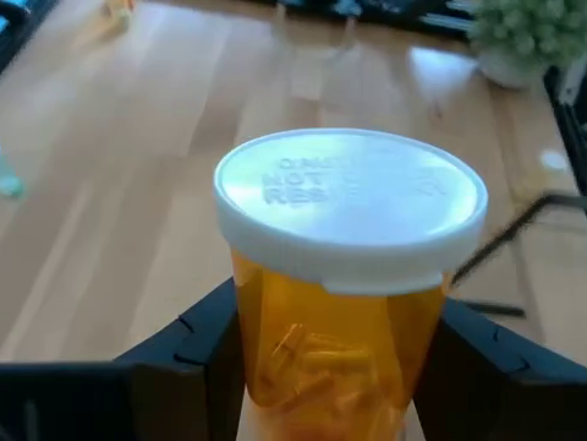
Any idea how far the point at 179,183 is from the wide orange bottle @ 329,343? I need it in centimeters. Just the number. 37.5
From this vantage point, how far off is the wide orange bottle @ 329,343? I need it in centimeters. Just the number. 7.8
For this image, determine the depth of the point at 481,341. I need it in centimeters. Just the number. 6.7
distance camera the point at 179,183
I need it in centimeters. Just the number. 42.5
